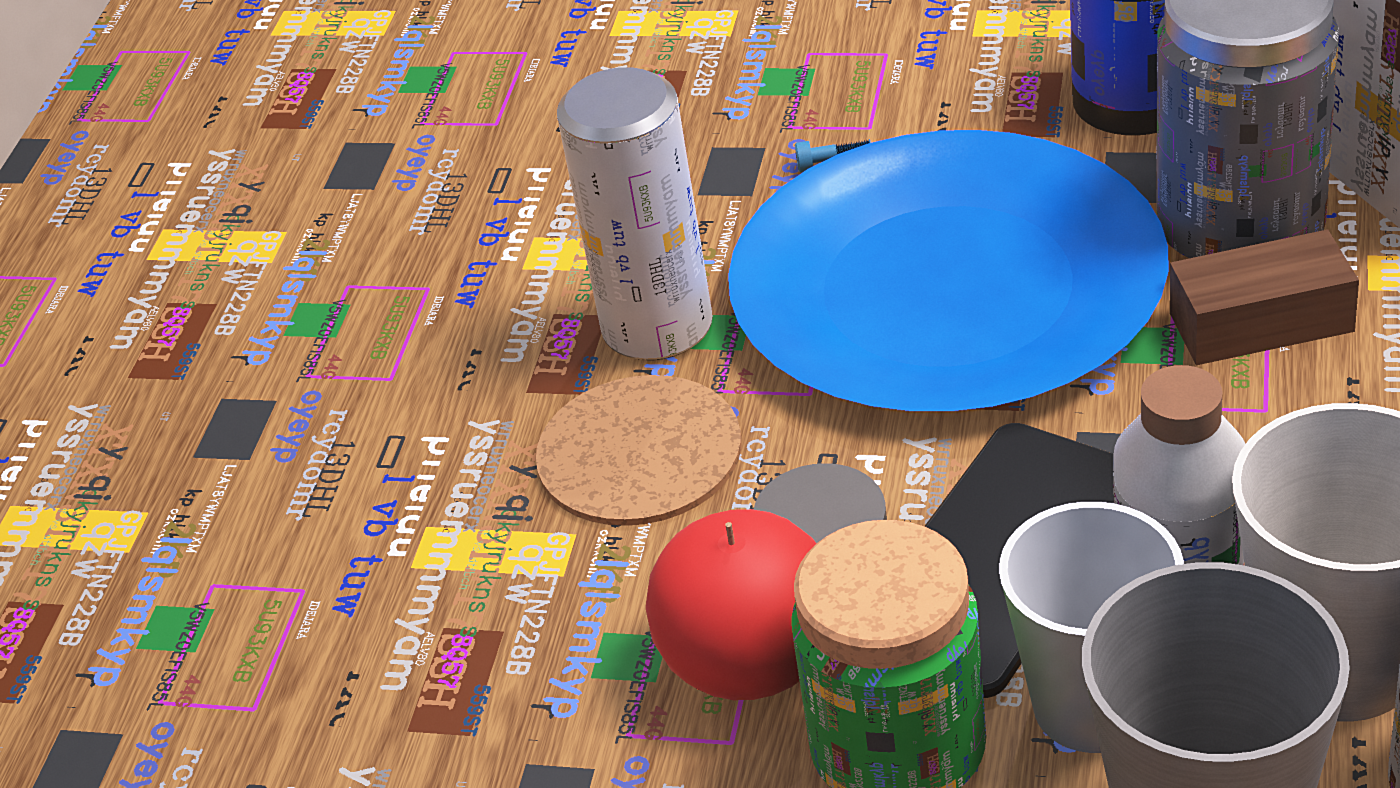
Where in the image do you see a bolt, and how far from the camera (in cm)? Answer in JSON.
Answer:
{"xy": [820, 152], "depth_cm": 117.8}

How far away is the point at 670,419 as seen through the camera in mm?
1057

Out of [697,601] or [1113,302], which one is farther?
[1113,302]

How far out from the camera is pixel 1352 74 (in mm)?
1081

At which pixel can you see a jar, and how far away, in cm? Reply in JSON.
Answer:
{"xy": [1244, 121], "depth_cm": 102.4}

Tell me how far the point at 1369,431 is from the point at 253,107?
0.668 meters

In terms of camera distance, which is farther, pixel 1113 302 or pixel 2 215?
pixel 2 215

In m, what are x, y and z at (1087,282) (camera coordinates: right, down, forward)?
(0.179, -0.052, 1.086)

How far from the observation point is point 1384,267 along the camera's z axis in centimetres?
107.8

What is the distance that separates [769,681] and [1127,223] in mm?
325

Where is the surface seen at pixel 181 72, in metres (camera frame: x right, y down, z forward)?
(-0.293, -0.182, 1.327)

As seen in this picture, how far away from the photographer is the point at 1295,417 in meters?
0.876

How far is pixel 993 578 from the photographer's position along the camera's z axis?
956mm

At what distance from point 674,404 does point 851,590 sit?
242 millimetres

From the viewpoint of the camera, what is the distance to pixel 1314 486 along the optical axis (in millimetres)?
896

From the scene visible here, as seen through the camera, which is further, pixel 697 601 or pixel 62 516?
pixel 62 516

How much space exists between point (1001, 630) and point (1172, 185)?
25.3 centimetres

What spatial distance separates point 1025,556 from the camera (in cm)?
88.2

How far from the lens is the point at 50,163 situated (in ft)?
4.188
